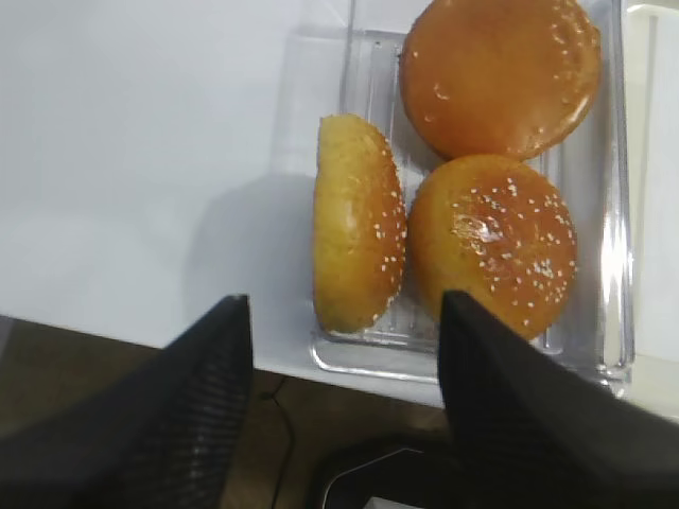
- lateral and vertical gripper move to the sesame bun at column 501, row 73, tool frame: right: 7.8 cm, then up: 4.8 cm
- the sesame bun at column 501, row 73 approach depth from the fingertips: 16.0 cm
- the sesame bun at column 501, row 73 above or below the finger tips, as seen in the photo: above
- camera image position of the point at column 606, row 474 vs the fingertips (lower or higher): lower
